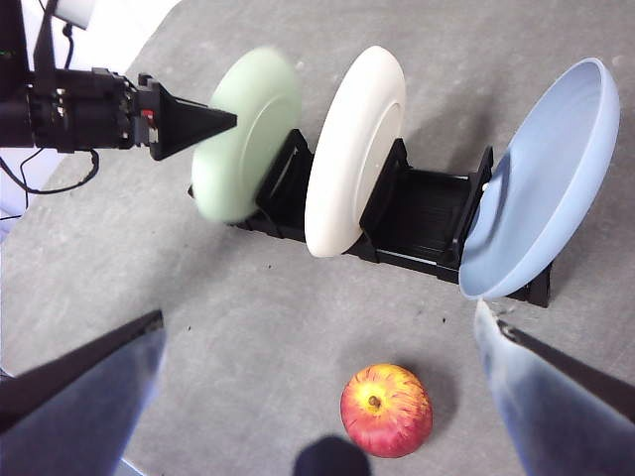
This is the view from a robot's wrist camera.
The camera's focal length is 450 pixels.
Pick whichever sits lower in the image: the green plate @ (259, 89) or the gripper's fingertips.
The gripper's fingertips are lower in the image.

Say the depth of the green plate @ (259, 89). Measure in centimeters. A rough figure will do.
Roughly 43 centimetres.

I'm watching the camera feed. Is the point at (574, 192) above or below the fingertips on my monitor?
In the image, the point at (574, 192) is above the fingertips.

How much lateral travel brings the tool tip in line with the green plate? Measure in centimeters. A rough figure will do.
It's 6 centimetres to the left.

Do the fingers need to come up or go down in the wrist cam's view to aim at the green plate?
Up, in its own frame.

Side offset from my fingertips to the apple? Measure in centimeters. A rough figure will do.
Roughly 1 centimetre to the right.

